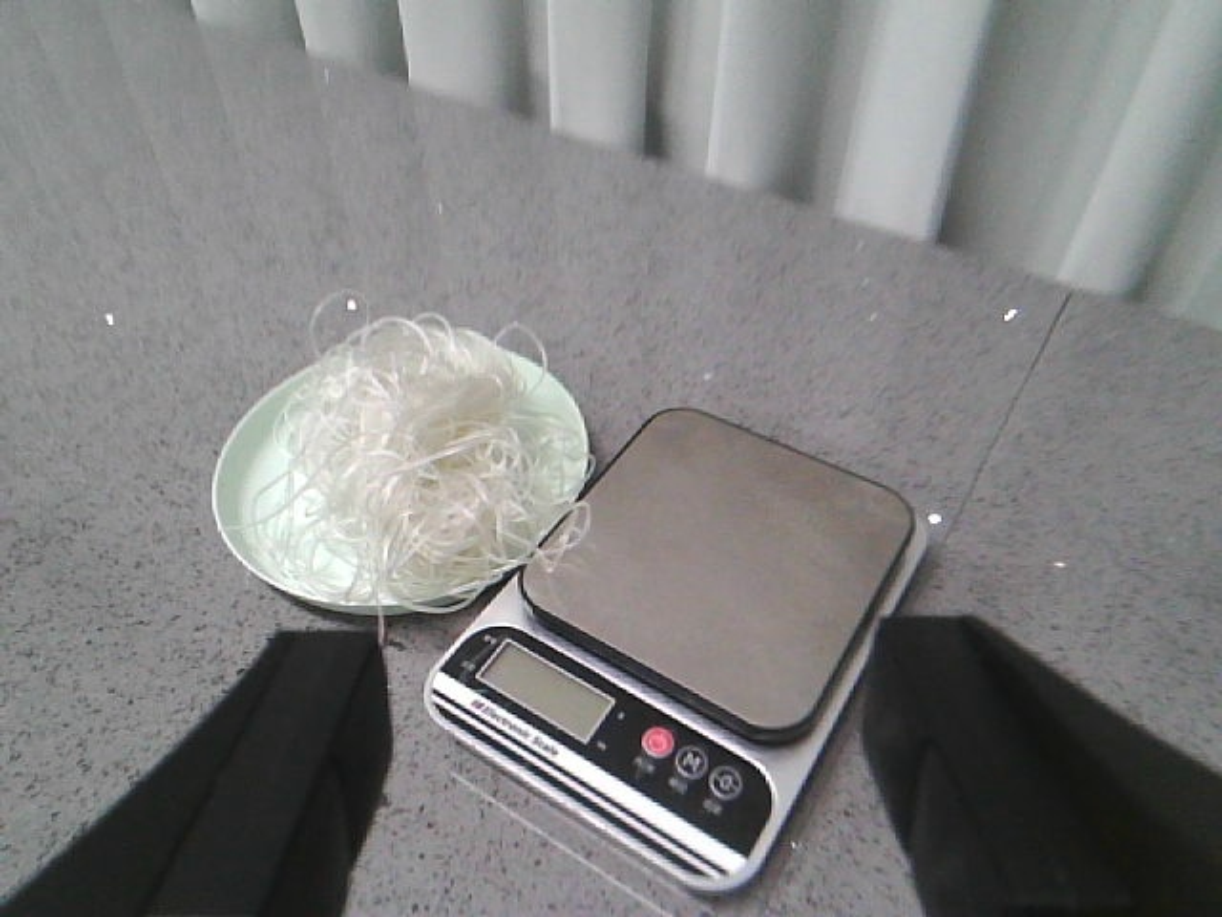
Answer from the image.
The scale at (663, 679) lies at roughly 0.370 m from the camera.
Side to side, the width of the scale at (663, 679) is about 0.128 m.
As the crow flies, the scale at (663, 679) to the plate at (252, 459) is 0.250 m.
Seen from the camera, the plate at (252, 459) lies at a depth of 0.487 m.
